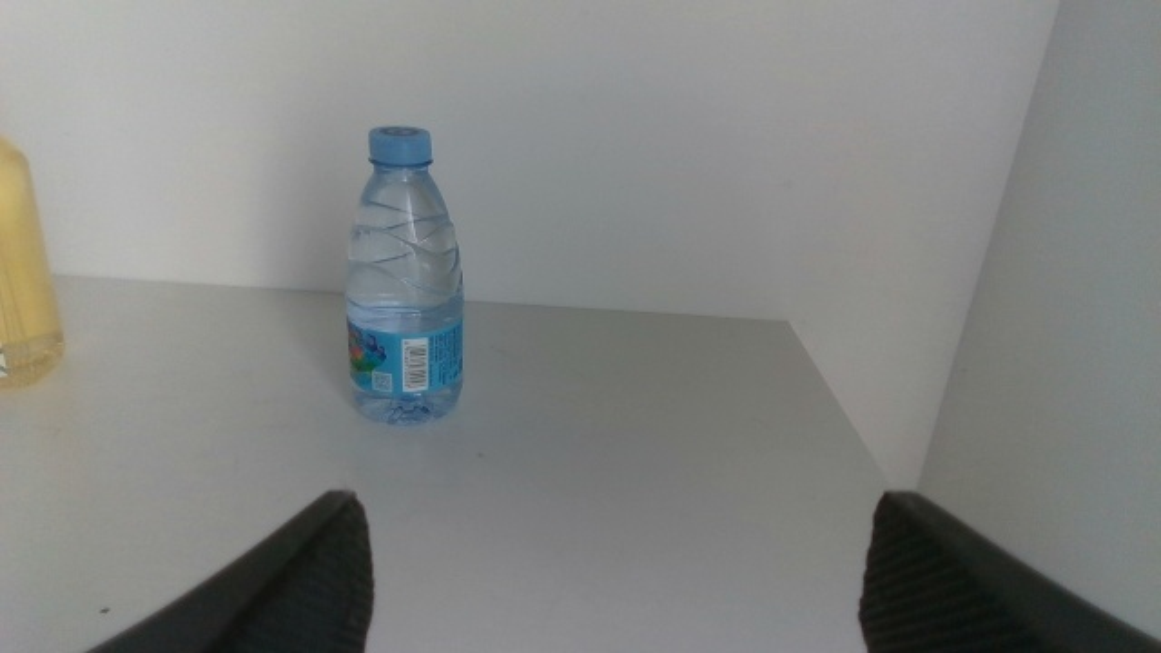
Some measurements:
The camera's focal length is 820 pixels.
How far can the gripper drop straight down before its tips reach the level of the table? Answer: Around 19 centimetres
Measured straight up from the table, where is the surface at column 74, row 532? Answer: Around 0 centimetres
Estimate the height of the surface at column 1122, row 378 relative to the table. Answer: Around 6 centimetres
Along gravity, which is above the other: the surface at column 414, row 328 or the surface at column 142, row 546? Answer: The surface at column 414, row 328
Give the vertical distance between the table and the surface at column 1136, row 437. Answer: Around 3 centimetres
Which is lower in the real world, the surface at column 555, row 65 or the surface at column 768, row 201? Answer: The surface at column 768, row 201
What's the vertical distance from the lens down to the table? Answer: Around 26 centimetres
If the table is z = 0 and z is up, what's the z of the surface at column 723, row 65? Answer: Around 20 centimetres
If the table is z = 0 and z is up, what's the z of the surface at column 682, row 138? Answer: Around 15 centimetres
